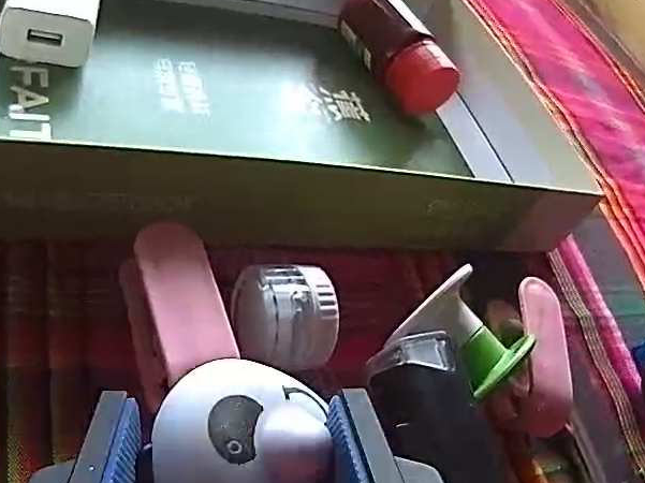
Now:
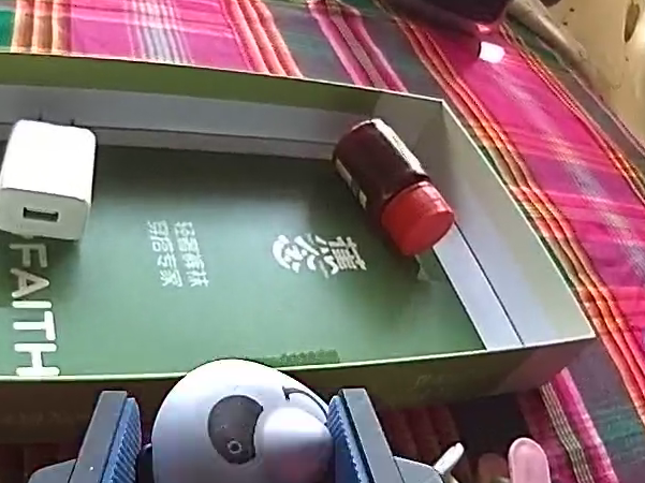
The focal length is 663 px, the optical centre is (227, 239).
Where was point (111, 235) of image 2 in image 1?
[114, 67]
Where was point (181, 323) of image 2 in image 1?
[182, 140]
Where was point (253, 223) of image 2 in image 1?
[258, 71]
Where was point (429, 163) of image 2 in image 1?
[433, 31]
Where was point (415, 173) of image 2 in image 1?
[419, 32]
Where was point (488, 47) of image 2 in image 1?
out of view
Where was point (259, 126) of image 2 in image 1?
out of view
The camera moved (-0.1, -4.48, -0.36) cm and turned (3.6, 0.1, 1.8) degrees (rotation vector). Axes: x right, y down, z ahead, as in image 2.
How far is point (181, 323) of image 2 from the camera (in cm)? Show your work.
Match in image 1: (182, 140)
Lens distortion: small
Corrected for the turn = (182, 140) rotated by (-3.6, -0.1, -1.8) degrees = (179, 184)
Disparity in y = 184 − 323 = -139 px
Pixels from centre = 184 − 239 = -55 px
Depth = (focal length × move down − pixels from centre × move ahead) ÷ disparity = (663 × (-4.48) − (-55) × (-0.36)) ÷ (-139) = (-2970.24 − 19.8) ÷ (-139) = -2990.04 ÷ (-139) = 21.5 cm
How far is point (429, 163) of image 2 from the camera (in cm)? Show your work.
Match in image 1: (433, 31)
Lens distortion: too large to triangulate
Depth ≈ 32.5 cm
